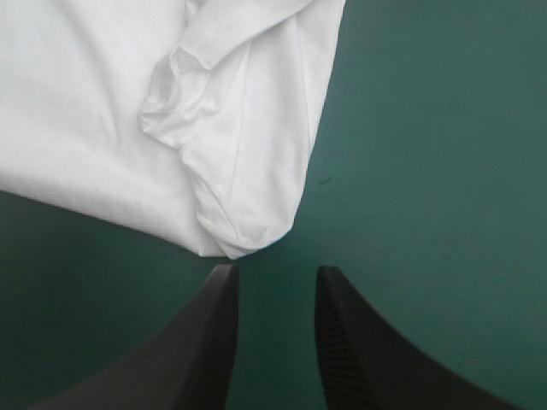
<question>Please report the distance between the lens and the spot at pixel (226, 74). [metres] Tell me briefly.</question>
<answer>Roughly 0.263 m from the viewpoint.</answer>
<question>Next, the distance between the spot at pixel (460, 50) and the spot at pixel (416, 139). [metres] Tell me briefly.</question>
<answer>It's about 0.065 m.</answer>
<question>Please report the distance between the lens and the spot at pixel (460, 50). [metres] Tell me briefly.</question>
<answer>Approximately 0.271 m.</answer>
